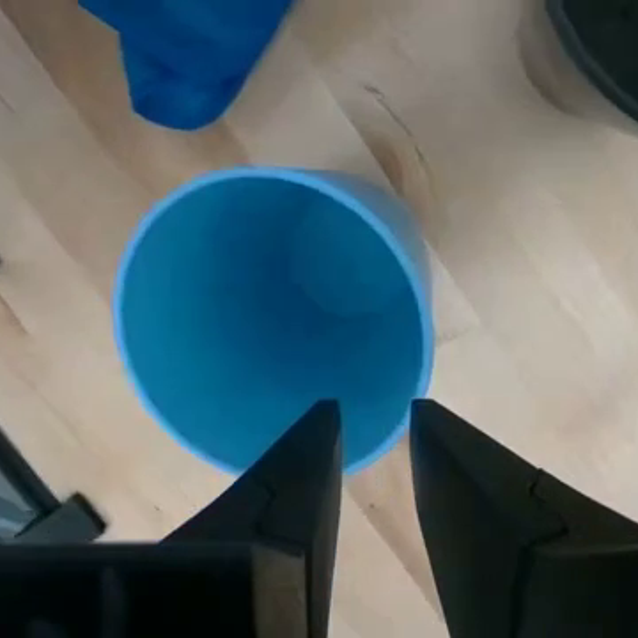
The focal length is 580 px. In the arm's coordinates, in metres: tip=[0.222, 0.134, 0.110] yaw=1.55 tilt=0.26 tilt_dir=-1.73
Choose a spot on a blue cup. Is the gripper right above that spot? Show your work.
Blue cup: at (272, 307)
Where the gripper would land: (439, 272)
Offset right in the image: about -0.060 m
Offset up in the image: about -0.012 m
Image right, in the arm's axes = (cos(yaw), sin(yaw)) = (cos(1.55), sin(1.55)) = (0.021, 1.000)
Image up, in the arm's axes = (-sin(yaw), cos(yaw)) = (-1.000, 0.021)
Move = offset right * image right + offset up * image up = -0.060 * (0.021, 1.000) + (-0.012) * (-1.000, 0.021) = (0.011, -0.060) m
Goal = tip + move = (0.222, 0.134) + (0.011, -0.060) = (0.233, 0.074) m
Length of the move = sqrt(0.011^2 + (-0.060)^2) = 0.061 m
Lined up (within 0.02 m)? 0.061 >= 0.02, so no
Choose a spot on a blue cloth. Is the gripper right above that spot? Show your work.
Blue cloth: at (194, 41)
Where the gripper would land: (439, 272)
Offset right in the image: about -0.091 m
Offset up in the image: about 0.081 m
Image right, in the arm's axes = (cos(yaw), sin(yaw)) = (cos(1.55), sin(1.55)) = (0.021, 1.000)
Image up, in the arm's axes = (-sin(yaw), cos(yaw)) = (-1.000, 0.021)
Move = offset right * image right + offset up * image up = -0.091 * (0.021, 1.000) + 0.081 * (-1.000, 0.021) = (-0.083, -0.089) m
Goal = tip + move = (0.222, 0.134) + (-0.083, -0.089) = (0.139, 0.045) m
Length of the move = sqrt((-0.083)^2 + (-0.089)^2) = 0.122 m
Lined up (within 0.02 m)? 0.122 >= 0.02, so no
